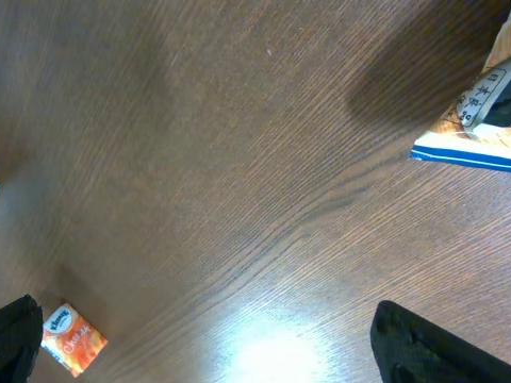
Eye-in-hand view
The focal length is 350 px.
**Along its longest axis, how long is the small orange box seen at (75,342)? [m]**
0.075 m

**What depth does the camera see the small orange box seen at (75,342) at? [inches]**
16.9 in

